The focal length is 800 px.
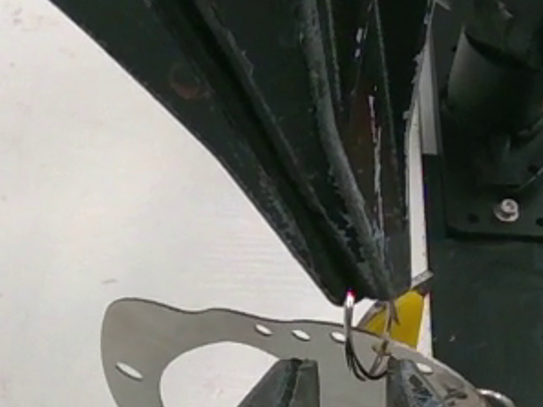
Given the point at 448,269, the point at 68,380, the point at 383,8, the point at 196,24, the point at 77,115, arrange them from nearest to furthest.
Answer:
the point at 196,24 < the point at 383,8 < the point at 68,380 < the point at 448,269 < the point at 77,115

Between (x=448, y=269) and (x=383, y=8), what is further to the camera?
(x=448, y=269)

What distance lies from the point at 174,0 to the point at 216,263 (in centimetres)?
32.4

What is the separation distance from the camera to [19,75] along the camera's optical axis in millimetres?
511

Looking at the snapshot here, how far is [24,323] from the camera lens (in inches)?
15.97

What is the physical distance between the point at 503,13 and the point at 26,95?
283 mm

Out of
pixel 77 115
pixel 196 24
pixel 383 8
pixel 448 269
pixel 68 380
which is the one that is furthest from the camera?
pixel 77 115

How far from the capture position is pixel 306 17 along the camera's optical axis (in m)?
0.106

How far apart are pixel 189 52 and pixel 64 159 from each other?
0.374 m

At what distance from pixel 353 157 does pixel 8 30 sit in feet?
1.502

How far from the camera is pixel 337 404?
1.203ft

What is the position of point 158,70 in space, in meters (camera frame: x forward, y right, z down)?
(0.116, -0.015, -0.018)

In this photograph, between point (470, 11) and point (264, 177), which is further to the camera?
point (470, 11)

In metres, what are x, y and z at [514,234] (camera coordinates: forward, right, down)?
(0.439, 0.138, 0.017)

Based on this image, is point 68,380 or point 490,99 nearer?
point 68,380

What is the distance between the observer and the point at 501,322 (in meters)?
0.407

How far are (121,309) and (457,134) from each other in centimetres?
22.3

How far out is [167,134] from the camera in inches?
19.06

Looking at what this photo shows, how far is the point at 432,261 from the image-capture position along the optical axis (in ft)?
1.418

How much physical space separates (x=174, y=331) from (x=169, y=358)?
0.58 inches

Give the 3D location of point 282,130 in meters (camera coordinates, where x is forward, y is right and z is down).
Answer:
(0.118, 0.002, -0.010)

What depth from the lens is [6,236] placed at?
0.438 meters

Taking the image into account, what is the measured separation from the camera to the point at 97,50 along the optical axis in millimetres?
525
